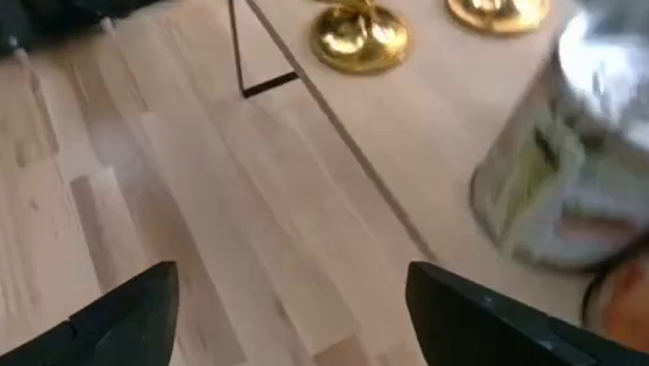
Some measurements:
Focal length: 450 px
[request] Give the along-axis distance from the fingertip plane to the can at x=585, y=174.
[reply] 5.4 centimetres
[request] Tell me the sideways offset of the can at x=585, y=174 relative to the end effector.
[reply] Right: 10.4 centimetres
